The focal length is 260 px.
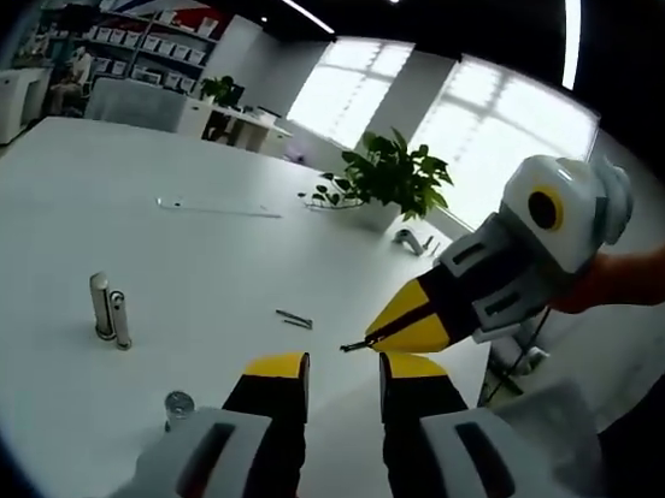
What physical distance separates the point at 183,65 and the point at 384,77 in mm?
3643

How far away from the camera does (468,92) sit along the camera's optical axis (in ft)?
6.943

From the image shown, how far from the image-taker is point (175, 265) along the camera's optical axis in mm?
290

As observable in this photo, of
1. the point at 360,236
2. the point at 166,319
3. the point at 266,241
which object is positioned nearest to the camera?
the point at 166,319

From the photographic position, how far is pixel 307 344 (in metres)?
0.299

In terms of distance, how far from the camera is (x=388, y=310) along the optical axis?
0.510 feet

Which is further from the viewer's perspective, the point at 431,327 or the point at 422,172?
the point at 422,172

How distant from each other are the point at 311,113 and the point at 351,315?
12.866ft

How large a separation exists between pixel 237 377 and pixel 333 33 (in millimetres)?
4786

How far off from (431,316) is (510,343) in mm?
1836

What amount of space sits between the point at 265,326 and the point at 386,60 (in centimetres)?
378.6

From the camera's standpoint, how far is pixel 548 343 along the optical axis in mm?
1225

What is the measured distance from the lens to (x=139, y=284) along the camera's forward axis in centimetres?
22.9

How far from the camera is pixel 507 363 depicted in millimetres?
1166

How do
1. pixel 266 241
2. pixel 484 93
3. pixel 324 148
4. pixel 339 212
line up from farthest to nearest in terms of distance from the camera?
1. pixel 324 148
2. pixel 484 93
3. pixel 339 212
4. pixel 266 241

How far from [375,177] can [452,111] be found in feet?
7.335

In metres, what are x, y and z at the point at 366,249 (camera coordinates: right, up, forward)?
(0.095, -0.002, 0.699)

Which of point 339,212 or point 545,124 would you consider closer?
point 339,212

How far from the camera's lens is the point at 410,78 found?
2.490 metres

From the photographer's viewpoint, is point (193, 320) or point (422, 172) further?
point (422, 172)

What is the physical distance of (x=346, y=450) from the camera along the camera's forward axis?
189 mm

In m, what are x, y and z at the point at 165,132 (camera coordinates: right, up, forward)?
(-0.636, 0.431, 0.736)

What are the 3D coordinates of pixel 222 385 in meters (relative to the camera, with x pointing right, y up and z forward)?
(-0.103, -0.127, 0.196)
